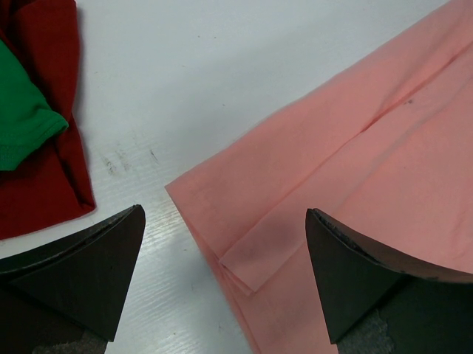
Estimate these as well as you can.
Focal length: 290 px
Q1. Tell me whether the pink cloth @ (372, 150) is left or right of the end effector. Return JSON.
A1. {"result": "right"}

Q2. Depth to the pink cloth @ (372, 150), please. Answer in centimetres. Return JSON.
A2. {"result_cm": 26.6}

